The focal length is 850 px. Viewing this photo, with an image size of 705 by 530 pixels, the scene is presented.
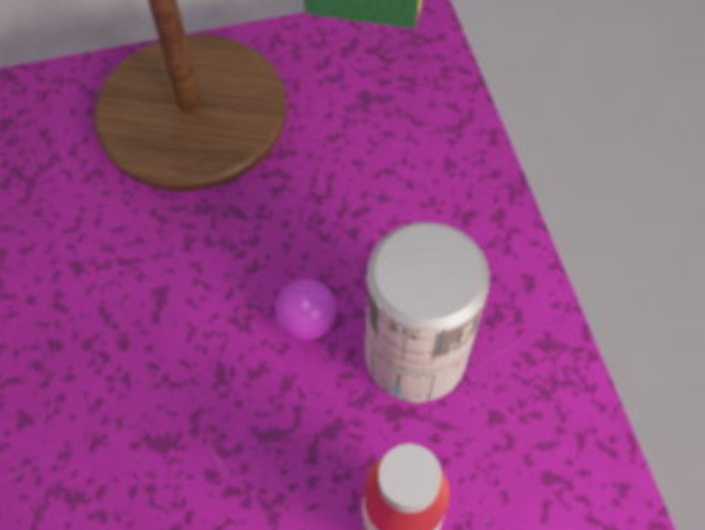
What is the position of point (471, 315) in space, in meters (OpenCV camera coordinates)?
(0.063, 0.026, 0.451)

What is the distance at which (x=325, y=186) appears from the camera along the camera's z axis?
0.631m

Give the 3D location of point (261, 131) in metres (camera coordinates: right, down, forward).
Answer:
(-0.068, -0.101, 0.638)

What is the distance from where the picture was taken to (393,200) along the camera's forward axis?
24.59 inches

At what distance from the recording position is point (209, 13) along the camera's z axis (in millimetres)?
812

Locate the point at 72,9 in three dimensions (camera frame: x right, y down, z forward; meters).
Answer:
(-0.254, -0.231, 0.769)

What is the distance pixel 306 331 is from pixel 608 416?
20.1 cm

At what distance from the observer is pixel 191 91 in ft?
2.060

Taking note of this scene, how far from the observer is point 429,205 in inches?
24.50

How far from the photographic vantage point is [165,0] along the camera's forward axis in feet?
1.796

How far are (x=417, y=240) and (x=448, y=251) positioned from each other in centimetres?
1.8

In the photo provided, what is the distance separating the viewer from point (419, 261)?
1.515ft

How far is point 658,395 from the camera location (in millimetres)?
1393

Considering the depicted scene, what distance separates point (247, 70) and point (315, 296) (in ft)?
0.717

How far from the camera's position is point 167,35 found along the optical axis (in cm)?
57.4
